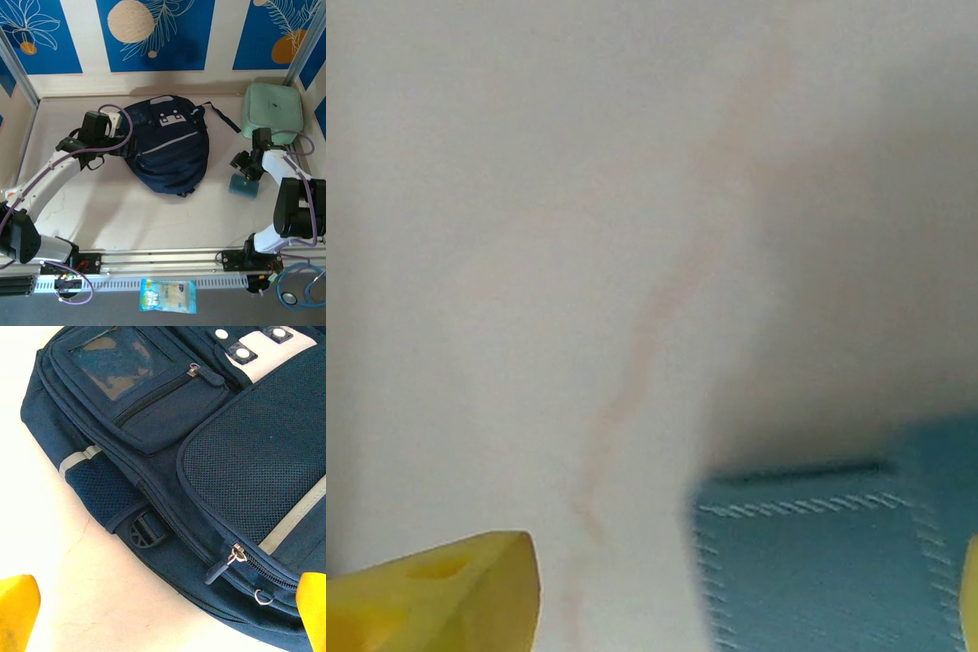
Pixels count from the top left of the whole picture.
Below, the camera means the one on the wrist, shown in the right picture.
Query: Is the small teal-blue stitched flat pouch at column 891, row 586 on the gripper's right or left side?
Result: Right.
